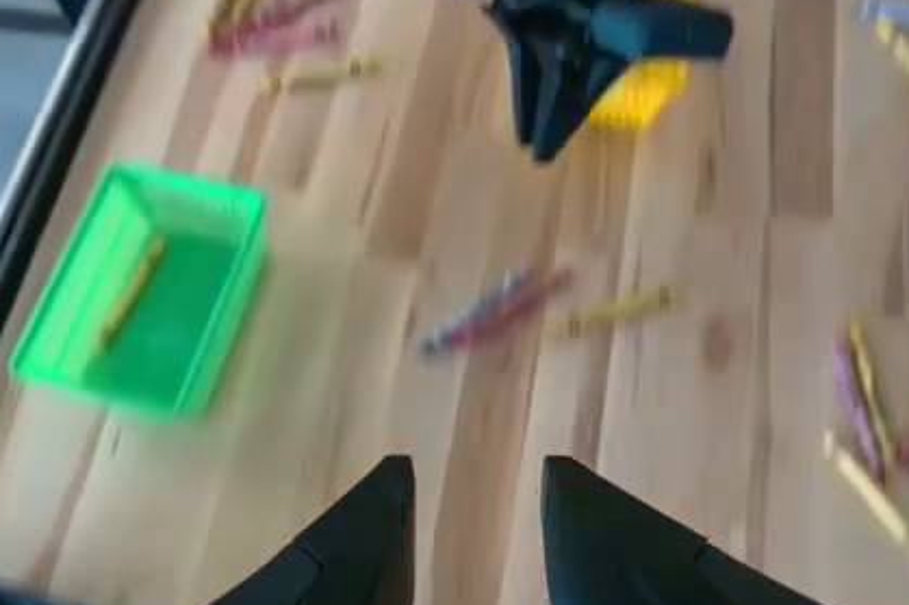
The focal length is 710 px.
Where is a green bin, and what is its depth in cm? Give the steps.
Position in the image: (152, 371)
Opposite edges: (64, 254), (237, 325)
Size in pixels = √((237 − 64)² + (325 − 254)²) = 187 px
Physical size ≈ 11.6 cm
Distance = focal length × physical size / size in pixels = 710 × 11.6 / 187 = 44.0 cm
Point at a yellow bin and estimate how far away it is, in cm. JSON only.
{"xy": [630, 105], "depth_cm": 46.6}
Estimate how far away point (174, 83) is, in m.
0.54
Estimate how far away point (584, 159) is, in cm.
49.1
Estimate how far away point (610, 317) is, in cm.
44.9
